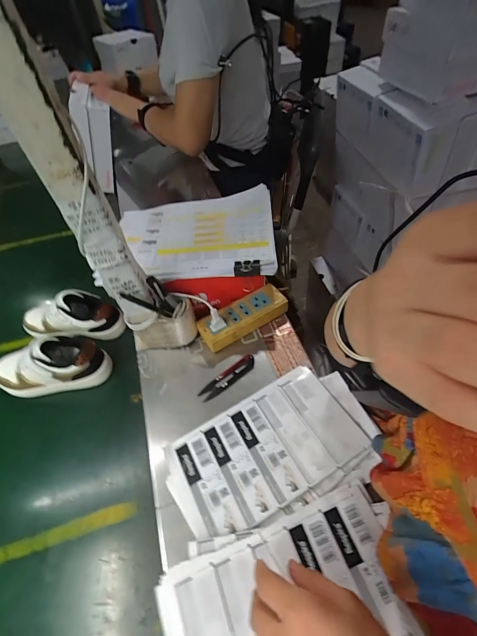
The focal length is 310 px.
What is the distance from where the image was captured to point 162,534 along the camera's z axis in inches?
14.19

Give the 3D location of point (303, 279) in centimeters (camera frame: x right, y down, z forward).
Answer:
(32.5, -19.3, 154.2)

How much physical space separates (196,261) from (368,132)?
59.8 centimetres

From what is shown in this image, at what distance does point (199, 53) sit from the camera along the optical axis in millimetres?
723

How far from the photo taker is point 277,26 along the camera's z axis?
146.6cm

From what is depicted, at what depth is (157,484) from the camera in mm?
402

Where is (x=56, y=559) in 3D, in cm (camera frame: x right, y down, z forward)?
(-22.6, 30.0, 38.5)

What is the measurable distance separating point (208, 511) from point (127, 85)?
1.08m

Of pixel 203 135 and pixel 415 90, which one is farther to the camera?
pixel 203 135

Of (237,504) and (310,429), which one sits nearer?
(237,504)

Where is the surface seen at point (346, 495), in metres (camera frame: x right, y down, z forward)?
(0.124, 0.204, 0.356)

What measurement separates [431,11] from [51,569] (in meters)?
1.12

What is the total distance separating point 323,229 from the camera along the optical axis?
5.963ft

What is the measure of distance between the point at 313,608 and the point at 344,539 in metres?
0.14

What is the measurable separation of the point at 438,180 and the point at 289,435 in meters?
0.60

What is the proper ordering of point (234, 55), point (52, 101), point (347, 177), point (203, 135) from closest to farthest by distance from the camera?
point (52, 101) → point (234, 55) → point (203, 135) → point (347, 177)

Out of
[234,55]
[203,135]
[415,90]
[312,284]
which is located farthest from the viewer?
[312,284]

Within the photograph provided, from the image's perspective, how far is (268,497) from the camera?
0.37 m

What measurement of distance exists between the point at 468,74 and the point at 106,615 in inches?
38.41

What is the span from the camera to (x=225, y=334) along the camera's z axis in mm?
501

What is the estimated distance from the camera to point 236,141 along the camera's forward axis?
871 millimetres

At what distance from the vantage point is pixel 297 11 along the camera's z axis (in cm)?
199.9
